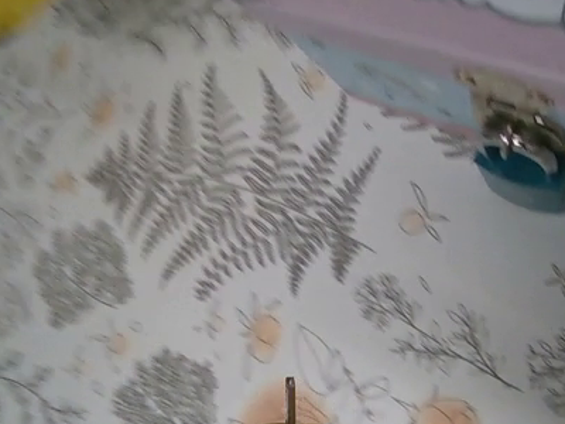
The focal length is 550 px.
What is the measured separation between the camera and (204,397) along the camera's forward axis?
21.4cm

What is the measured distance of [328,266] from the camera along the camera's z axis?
0.199 m

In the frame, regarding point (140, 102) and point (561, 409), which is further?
point (140, 102)

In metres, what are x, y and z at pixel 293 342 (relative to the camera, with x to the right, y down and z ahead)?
(0.004, 0.048, 0.199)

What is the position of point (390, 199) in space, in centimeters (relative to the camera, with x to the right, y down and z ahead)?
(3.8, -0.4, 19.2)

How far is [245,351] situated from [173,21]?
16.6cm

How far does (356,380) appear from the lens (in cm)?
18.3

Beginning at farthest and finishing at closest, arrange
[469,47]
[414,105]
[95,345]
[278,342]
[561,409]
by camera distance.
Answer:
1. [95,345]
2. [278,342]
3. [414,105]
4. [561,409]
5. [469,47]

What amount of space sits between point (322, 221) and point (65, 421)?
0.157 m

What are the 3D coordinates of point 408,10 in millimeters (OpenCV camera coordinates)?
(27, -43, 119)

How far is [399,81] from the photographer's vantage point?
15.2cm

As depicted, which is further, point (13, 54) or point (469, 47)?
point (13, 54)

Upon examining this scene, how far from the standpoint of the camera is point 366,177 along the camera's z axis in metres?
0.199

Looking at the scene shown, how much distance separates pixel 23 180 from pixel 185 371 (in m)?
0.164

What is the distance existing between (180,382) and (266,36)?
0.150 metres

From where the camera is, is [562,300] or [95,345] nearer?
[562,300]

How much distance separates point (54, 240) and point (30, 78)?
0.111 m

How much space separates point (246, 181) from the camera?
228 millimetres

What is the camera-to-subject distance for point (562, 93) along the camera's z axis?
0.103 metres

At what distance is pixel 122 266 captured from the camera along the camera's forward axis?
0.839 ft

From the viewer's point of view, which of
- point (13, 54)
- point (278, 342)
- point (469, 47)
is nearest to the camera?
point (469, 47)

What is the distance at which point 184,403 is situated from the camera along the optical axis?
0.219 m

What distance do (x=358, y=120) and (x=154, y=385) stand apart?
0.136 m
